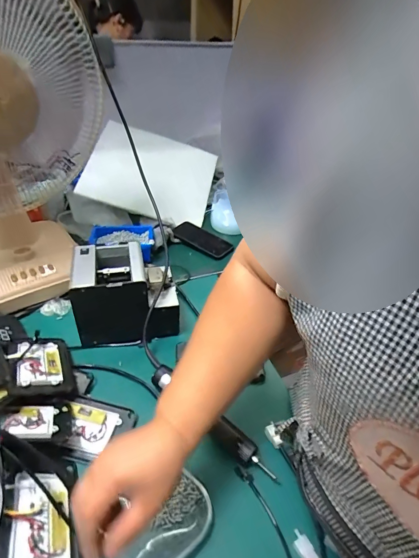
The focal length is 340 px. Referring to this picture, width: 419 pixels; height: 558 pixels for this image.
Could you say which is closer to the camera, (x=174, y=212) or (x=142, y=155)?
(x=142, y=155)

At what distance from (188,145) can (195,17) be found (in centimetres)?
154.7

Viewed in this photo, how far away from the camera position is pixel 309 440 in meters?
0.327

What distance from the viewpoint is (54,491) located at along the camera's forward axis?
1.407ft

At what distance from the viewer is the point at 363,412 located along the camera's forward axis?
232 millimetres

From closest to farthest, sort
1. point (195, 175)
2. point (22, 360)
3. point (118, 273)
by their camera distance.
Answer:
1. point (22, 360)
2. point (118, 273)
3. point (195, 175)

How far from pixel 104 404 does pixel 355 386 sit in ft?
1.402

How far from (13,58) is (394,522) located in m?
0.652

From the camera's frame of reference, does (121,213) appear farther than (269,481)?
Yes

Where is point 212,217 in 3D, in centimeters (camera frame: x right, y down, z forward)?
(1.0, -18.3, 101.6)

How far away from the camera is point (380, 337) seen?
0.701ft

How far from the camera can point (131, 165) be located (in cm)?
117.0

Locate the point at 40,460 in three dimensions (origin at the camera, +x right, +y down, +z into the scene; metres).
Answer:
(-0.215, 0.231, 0.438)

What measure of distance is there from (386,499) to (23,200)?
2.437 ft

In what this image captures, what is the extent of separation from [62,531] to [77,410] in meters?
0.163

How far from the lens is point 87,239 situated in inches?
35.22

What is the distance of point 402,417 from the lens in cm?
20.7

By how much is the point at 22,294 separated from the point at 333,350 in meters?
0.633

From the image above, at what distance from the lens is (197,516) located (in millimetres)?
433

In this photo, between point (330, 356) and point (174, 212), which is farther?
point (174, 212)

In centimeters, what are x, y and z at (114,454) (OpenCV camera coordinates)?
(-9.2, 16.9, 33.1)

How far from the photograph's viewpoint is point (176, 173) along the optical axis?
118.4cm

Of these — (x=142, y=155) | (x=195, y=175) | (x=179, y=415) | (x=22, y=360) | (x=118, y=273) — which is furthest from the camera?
(x=195, y=175)
